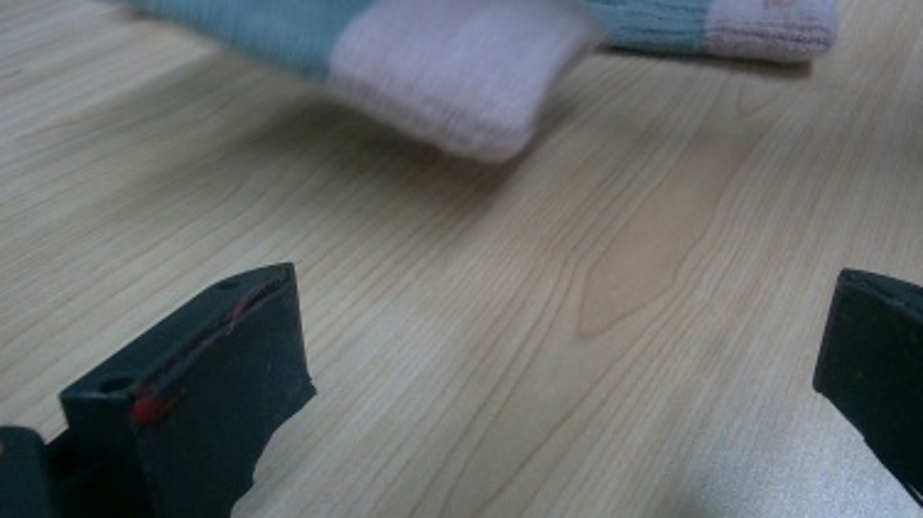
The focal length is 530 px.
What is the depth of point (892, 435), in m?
0.075
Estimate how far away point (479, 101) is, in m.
0.145
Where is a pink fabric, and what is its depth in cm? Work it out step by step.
Pixel: (450, 60)
Opposite edges: (370, 9), (546, 97)
Apparent span = sqrt((546 - 370)**2 + (97 - 9)**2) = 197 px
Physical span ~ 5.5 cm
Depth = focal length * physical span / apparent span = 530 * 5.5 / 197 = 14.8 cm
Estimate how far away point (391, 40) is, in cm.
14.6
